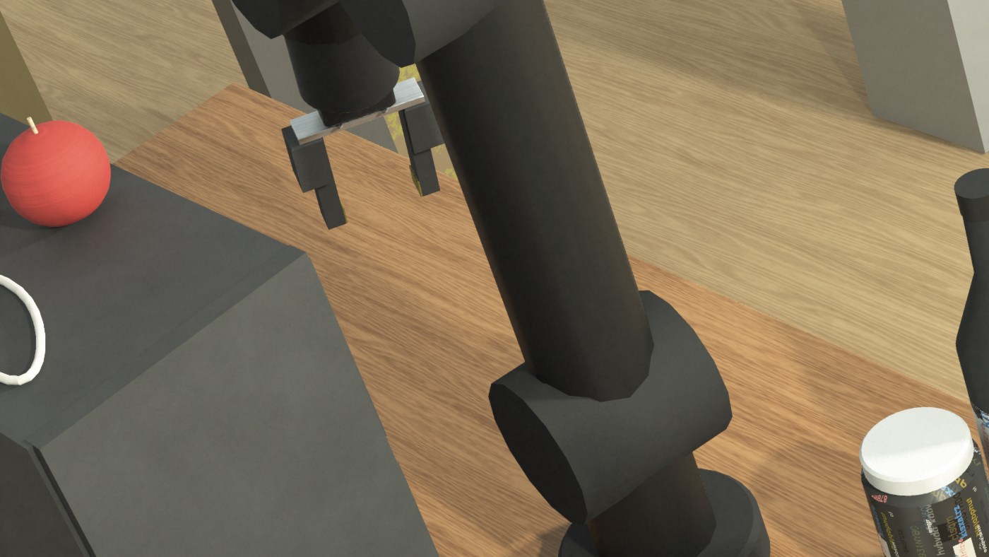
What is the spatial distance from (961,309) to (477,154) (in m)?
1.84

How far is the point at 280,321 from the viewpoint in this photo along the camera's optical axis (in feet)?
4.57

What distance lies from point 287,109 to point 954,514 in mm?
1078

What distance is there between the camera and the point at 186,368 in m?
1.36

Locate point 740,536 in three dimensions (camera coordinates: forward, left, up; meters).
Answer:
(1.765, -0.166, -0.174)

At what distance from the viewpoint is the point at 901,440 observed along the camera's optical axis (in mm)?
1620

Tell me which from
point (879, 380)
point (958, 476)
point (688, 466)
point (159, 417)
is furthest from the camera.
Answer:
point (879, 380)

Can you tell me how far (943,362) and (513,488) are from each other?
139.9 centimetres

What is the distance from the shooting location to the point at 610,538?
1752 millimetres

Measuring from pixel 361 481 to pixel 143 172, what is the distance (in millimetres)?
1099

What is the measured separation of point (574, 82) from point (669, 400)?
94.57 inches

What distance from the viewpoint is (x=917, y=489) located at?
5.225 feet

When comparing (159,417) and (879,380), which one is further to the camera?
(879,380)

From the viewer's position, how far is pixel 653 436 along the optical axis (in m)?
1.69

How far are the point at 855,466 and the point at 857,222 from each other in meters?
1.71

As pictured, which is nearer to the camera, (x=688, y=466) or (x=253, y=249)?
(x=253, y=249)

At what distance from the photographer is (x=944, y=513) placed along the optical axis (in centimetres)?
160.0

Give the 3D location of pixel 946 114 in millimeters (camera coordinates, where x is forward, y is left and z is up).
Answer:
(3572, -617, 224)

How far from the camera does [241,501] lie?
141.1 centimetres

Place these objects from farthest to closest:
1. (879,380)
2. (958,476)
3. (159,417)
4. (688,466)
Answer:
(879,380) → (688,466) → (958,476) → (159,417)

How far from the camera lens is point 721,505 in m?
1.80

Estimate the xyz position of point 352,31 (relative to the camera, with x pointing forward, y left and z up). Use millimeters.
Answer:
(1770, 96, 167)
